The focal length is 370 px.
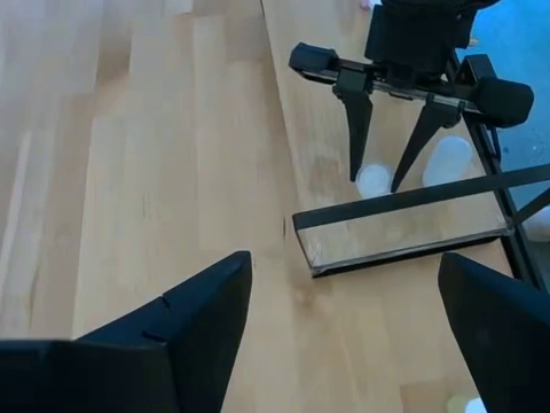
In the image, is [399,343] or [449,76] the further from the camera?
[449,76]

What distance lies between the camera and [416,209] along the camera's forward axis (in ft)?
1.190

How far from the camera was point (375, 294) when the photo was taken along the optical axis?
1.247 feet

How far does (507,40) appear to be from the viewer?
1492 mm

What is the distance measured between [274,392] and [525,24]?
1868mm

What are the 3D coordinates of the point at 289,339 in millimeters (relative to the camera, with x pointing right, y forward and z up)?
(15, 376, -135)

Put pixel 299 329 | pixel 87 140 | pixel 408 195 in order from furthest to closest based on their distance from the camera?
pixel 87 140, pixel 299 329, pixel 408 195

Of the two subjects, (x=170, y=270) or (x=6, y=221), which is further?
(x=6, y=221)

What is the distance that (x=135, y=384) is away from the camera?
0.053 metres

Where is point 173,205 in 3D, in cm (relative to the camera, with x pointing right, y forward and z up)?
(-11.9, 45.4, 0.1)

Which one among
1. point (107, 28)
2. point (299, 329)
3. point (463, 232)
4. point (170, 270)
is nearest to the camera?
point (463, 232)

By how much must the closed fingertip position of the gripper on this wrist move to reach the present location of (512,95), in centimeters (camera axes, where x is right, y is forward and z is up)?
(15.2, 14.5, 10.1)

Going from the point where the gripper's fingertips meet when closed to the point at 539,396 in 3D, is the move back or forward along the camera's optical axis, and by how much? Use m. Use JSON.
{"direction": "back", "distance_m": 0.046}

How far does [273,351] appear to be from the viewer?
374mm

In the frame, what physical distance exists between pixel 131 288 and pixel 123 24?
0.409m

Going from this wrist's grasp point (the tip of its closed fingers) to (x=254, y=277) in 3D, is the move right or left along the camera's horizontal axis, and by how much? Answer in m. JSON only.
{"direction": "left", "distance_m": 0.042}

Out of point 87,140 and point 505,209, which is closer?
point 505,209

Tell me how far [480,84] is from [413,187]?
0.131 meters

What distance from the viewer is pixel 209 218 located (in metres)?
0.442

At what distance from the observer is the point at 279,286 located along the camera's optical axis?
15.70 inches

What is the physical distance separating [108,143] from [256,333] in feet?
1.024

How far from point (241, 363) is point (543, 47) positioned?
1.793m

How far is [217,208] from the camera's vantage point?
446 millimetres

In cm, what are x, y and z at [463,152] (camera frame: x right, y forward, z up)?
(16.5, 31.0, 4.8)

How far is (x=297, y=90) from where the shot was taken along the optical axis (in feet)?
1.447

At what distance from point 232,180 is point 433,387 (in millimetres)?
311

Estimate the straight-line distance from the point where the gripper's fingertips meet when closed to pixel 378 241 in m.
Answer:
0.262
